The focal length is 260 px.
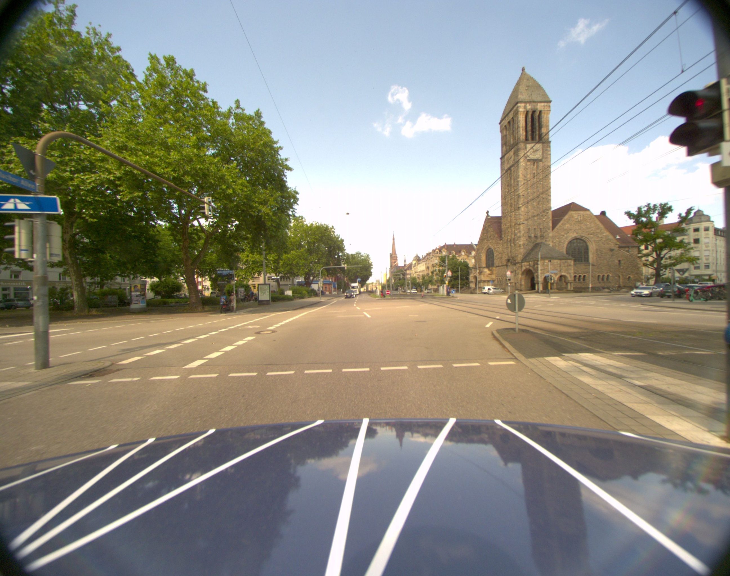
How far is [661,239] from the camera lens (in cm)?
6885

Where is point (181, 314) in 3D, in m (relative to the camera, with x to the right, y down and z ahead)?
(-14.96, 1.91, 20.74)

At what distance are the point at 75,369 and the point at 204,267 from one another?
63.6 meters

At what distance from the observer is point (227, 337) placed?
9.42m

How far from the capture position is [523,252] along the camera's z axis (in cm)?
5490

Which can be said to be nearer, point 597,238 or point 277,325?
point 277,325

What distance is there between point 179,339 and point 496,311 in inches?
636

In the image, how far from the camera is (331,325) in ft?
38.6

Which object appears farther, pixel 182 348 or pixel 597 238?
pixel 597 238

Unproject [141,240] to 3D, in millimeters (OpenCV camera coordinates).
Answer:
(-23782, -5321, 27142)

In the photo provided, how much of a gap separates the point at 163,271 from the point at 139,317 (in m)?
10.1

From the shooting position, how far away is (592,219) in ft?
186

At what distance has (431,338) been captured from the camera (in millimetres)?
8019

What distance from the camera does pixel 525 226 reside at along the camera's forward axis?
54.9 m

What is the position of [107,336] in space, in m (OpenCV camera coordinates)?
(-10.48, 1.86, 10.39)

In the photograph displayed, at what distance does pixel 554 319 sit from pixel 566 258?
49.3 m

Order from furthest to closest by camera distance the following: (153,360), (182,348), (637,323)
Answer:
(637,323) → (182,348) → (153,360)

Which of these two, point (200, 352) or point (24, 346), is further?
point (24, 346)

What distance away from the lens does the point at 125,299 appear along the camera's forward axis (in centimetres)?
3155

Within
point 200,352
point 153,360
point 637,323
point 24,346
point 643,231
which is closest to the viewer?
point 153,360

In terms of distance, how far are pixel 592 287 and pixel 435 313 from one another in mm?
61942

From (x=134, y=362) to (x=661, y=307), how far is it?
2954cm

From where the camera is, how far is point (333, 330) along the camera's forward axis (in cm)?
998
